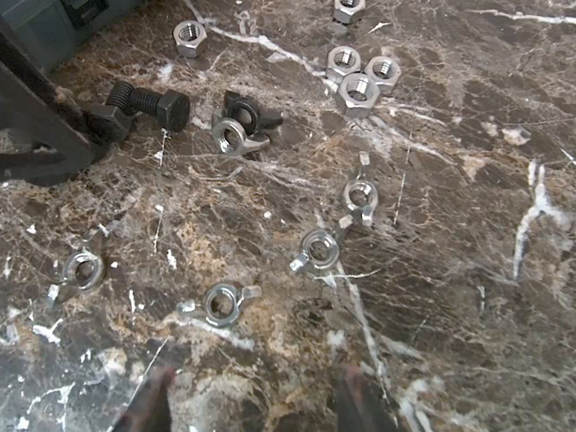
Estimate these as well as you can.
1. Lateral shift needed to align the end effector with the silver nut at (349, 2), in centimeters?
6.8 centimeters right
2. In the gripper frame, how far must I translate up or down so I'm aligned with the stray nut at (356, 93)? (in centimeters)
2.5 centimeters up
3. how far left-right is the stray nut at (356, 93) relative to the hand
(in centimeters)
6.5 centimeters right
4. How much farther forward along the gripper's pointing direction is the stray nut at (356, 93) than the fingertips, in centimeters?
17.9 centimeters
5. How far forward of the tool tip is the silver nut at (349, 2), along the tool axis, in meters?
0.235 meters
